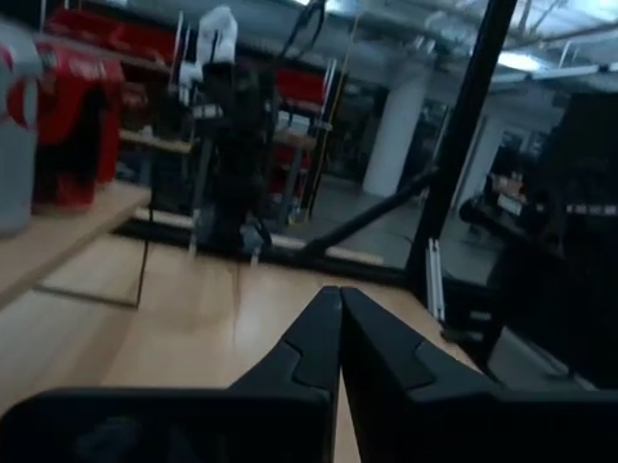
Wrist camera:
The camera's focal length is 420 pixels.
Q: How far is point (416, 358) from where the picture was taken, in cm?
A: 6.7 centimetres
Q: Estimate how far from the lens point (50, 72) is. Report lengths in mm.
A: 270 millimetres
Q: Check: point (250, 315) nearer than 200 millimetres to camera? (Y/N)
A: N
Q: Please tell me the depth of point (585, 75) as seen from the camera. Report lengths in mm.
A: 4433 millimetres
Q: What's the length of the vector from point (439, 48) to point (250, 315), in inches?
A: 191.4 inches
